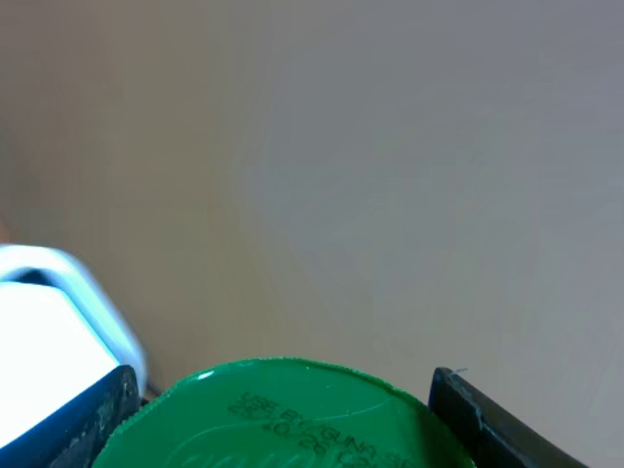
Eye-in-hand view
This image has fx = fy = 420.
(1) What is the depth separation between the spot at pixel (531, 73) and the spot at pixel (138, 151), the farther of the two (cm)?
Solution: ~3.3 cm
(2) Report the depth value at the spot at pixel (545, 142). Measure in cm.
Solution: ~19.4 cm
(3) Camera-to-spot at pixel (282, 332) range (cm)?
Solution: ~25.8 cm
